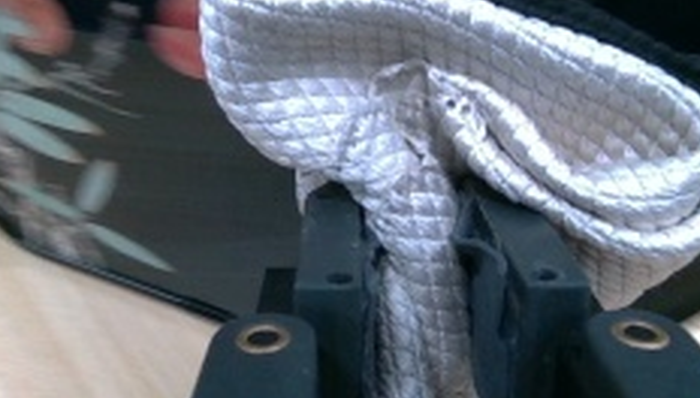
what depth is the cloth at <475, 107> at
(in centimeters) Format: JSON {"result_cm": 8.8}
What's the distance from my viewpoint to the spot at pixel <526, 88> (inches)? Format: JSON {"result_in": 3.4}
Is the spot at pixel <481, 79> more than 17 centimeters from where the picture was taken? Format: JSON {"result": false}
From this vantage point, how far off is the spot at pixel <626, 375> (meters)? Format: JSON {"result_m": 0.062}
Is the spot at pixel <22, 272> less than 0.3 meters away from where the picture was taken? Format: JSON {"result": true}
